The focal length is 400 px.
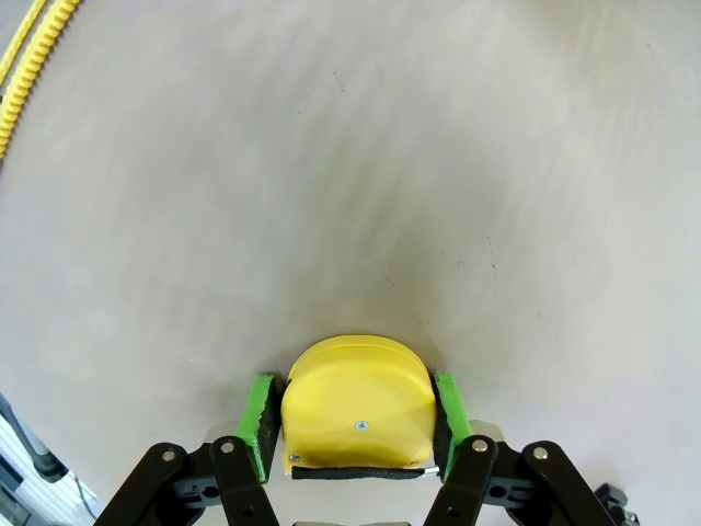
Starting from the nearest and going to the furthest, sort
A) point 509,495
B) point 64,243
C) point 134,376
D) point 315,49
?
1. point 509,495
2. point 315,49
3. point 64,243
4. point 134,376

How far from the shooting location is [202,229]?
135mm

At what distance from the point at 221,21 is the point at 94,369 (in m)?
0.158

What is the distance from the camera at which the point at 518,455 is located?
9.8 cm

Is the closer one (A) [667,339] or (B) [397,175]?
(B) [397,175]

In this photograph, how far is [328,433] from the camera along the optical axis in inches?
4.88

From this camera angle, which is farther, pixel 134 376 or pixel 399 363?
pixel 134 376

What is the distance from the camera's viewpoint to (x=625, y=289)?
14.1cm

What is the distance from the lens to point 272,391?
0.136 metres

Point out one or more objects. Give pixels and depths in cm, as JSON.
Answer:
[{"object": "tape measure", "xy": [359, 406], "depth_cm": 12.1}]

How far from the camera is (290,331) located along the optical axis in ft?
0.483

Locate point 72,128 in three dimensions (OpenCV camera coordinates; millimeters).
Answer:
(-108, -56, 121)

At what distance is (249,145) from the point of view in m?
0.125

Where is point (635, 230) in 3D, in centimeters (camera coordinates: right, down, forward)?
(11.7, -1.7, 13.3)

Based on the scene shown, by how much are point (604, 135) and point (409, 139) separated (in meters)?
0.076

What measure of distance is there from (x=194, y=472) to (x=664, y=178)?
7.75 inches

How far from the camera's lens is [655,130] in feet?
0.391

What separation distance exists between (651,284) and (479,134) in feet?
0.344
